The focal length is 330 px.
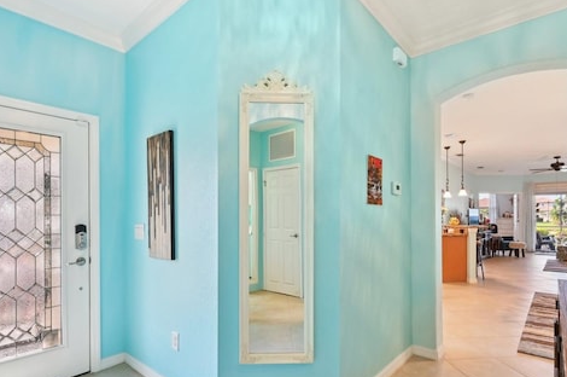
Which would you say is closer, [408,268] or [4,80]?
[4,80]

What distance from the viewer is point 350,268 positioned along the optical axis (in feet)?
7.12

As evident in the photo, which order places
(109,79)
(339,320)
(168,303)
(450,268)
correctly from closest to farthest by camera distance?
(339,320)
(168,303)
(109,79)
(450,268)

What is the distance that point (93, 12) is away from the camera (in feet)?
8.72

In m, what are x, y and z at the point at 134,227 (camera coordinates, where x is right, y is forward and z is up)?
(-1.27, 2.82, -0.35)

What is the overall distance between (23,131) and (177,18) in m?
1.39

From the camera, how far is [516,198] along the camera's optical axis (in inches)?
453

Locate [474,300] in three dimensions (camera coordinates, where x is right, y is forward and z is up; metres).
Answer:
(2.95, 4.94, -1.73)

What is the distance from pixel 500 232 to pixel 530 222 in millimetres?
986

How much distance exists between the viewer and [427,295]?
2.95 m

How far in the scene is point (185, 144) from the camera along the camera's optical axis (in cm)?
235

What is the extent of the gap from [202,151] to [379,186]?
135 cm

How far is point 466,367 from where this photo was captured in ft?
8.89

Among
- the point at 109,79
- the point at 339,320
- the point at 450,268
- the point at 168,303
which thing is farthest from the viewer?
the point at 450,268

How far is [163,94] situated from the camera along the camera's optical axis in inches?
102

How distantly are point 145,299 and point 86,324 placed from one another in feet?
1.71

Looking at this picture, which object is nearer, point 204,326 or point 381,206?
point 204,326

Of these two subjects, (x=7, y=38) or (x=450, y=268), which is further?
(x=450, y=268)

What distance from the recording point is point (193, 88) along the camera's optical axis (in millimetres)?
2302

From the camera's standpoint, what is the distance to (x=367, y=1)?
2.46 metres

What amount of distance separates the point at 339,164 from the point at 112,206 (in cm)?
202

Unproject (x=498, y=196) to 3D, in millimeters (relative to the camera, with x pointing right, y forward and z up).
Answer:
(7873, 12013, -331)

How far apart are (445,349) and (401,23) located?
9.76ft
